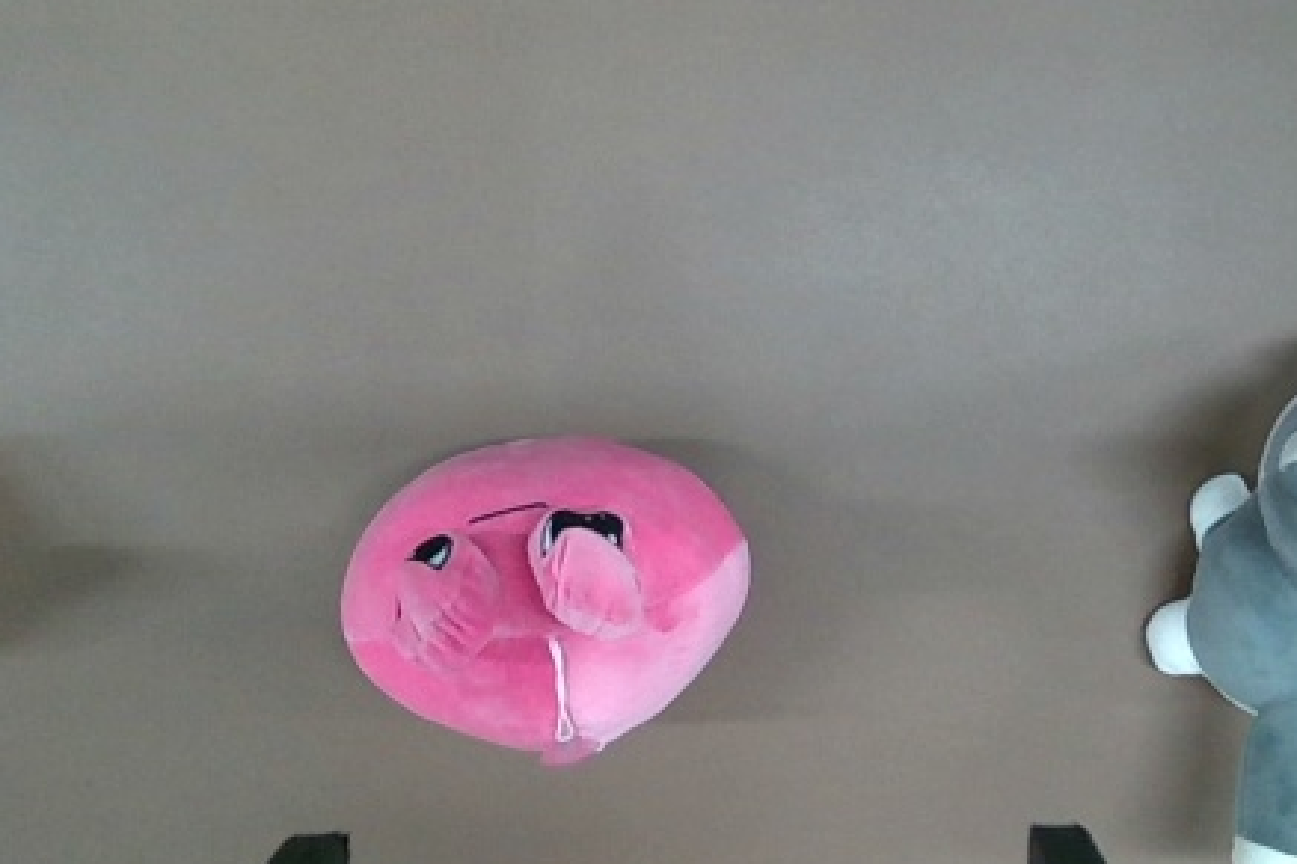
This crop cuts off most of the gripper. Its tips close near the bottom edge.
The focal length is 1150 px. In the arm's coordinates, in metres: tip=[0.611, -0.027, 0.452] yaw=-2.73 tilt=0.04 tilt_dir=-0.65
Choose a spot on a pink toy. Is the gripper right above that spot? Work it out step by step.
Pink toy: pixel (544, 589)
Going straight down, the gripper lands at: (754, 471)
Error right in the picture ≈ -0.078 m
Error up in the picture ≈ -0.024 m
Picture right, in the arm's axes = (cos(yaw), sin(yaw)) = (cos(-2.73), sin(-2.73)) = (-0.916, -0.400)
Picture up, in the arm's axes = (-sin(yaw), cos(yaw)) = (0.400, -0.916)
Move = error right × picture right + error up × picture up = -0.078 × (-0.916, -0.400) + (-0.024) × (0.400, -0.916) = (0.062, 0.053) m
Target = tip + move = (0.611, -0.027) + (0.062, 0.053) = (0.673, 0.026) m
Length of the move = √(0.062² + 0.053²) = 0.082 m
Lined up (within 0.02 m)? 0.082 ≥ 0.02, so no
